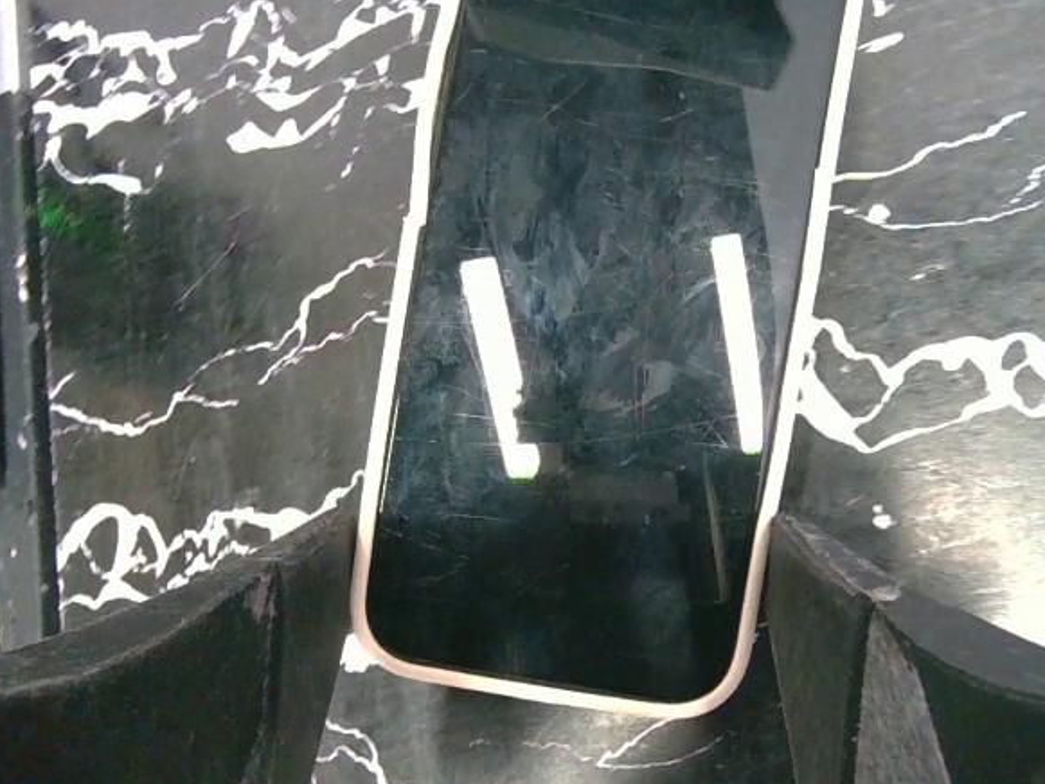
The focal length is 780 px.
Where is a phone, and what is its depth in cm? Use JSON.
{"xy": [580, 419], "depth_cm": 14.9}
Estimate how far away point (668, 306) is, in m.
0.15
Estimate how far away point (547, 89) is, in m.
0.16
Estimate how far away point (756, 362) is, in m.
0.15
